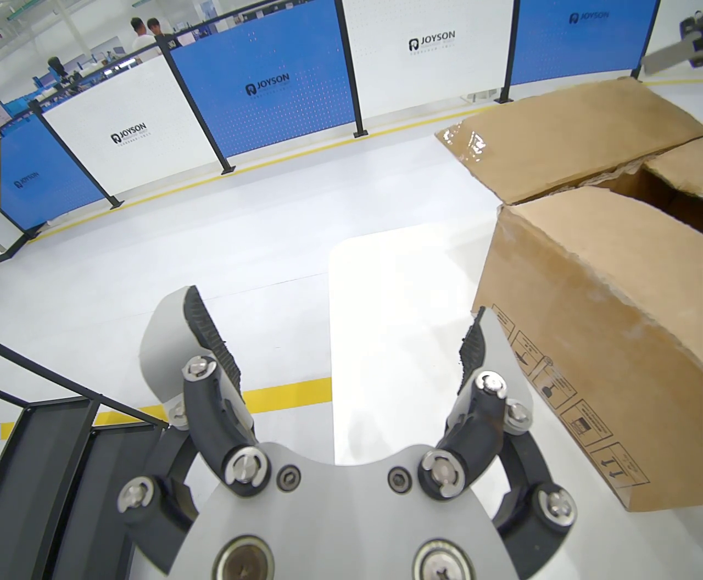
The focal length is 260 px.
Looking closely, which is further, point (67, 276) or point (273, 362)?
point (67, 276)

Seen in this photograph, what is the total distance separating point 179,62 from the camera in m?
2.069

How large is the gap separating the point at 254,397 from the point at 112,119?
307.3 centimetres

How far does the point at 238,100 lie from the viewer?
2337mm

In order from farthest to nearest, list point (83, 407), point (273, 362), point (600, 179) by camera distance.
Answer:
point (273, 362), point (83, 407), point (600, 179)

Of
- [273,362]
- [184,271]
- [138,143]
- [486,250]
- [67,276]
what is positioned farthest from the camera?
[138,143]

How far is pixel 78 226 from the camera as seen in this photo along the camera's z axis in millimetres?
2728

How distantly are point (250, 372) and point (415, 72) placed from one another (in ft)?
9.348

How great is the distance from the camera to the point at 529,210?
0.712 feet

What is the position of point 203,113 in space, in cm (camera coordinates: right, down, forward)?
(-130.3, -172.8, 239.1)

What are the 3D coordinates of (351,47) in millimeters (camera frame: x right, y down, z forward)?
(89, -2109, 2117)

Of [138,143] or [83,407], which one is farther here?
[138,143]

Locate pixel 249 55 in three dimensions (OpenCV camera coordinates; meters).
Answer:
(-0.773, -2.025, 2.086)

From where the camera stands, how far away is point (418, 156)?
2.141 m

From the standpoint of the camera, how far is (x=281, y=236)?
1.769 m

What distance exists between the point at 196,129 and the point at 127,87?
642mm

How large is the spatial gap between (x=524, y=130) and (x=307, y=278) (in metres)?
1.243

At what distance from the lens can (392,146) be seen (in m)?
2.357

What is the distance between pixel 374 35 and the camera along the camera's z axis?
6.781 feet

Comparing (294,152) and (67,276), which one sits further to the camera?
(294,152)

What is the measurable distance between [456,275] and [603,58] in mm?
3736

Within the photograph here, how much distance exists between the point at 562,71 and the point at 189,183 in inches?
155.41

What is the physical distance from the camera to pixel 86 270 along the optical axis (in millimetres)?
2056
